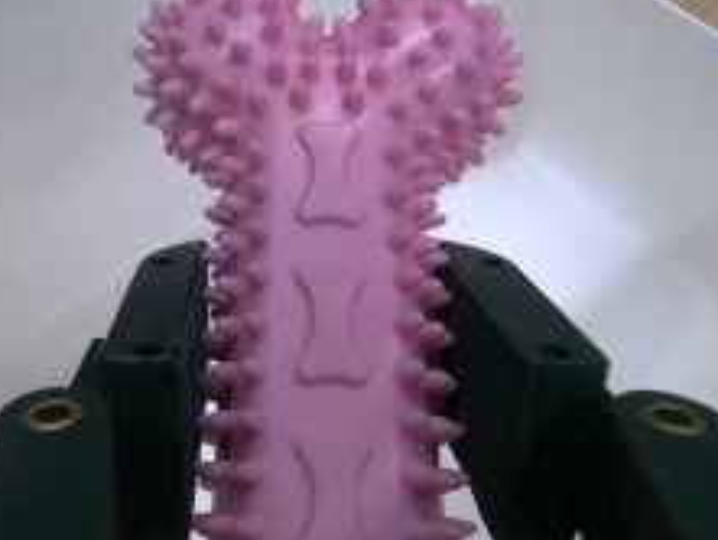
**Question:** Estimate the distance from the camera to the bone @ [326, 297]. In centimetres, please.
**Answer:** 8.4

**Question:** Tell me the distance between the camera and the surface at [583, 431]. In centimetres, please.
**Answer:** 7.7

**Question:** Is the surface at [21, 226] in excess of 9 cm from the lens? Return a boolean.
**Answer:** true

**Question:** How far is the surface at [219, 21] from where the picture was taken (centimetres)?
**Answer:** 9.3

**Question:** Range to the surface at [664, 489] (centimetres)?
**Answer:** 6.3

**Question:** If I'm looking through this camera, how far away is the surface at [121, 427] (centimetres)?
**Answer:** 7.2

